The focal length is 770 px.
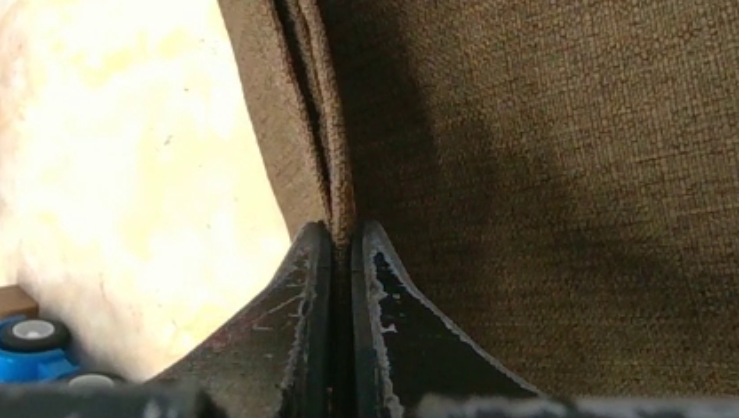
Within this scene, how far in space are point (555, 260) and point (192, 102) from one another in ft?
0.440

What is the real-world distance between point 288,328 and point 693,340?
0.074 m

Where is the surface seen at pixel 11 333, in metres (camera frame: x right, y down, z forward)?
(-0.138, 0.047, 0.300)

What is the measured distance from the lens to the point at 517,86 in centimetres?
14.7

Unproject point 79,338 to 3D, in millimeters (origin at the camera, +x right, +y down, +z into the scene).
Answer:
(-113, 50, 303)

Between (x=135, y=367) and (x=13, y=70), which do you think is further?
(x=13, y=70)

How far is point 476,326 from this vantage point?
0.160 meters

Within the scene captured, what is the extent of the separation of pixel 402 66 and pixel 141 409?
139mm

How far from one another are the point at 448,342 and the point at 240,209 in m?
0.142

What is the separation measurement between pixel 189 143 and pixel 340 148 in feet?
0.360

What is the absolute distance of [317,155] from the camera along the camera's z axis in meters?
0.149

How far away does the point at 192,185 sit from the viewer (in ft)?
0.789

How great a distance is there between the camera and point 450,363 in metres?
0.084

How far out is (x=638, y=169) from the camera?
0.133 meters

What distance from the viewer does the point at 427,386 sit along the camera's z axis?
0.253ft

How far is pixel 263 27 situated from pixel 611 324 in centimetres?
9.1

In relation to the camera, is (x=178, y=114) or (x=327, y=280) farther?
(x=178, y=114)

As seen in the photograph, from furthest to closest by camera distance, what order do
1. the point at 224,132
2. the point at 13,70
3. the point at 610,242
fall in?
the point at 13,70
the point at 224,132
the point at 610,242

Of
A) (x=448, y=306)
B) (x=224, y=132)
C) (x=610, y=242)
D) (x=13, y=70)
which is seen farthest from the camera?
(x=13, y=70)

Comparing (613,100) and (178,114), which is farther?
(178,114)

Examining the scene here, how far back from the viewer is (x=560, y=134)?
14.2 cm

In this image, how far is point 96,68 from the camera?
0.277 m

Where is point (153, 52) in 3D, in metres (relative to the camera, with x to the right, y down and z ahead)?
(-0.071, -0.052, 0.249)
